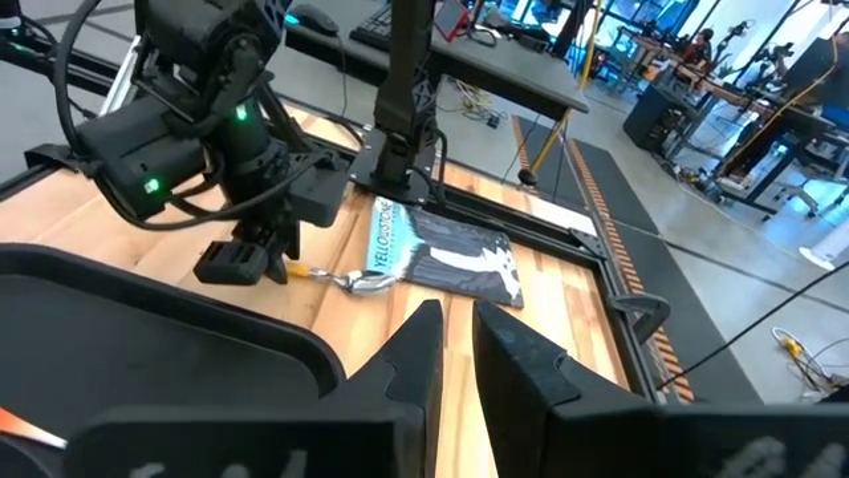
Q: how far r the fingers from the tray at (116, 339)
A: It measures 0.374 m.
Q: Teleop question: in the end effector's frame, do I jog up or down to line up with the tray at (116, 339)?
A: The gripper should go down.
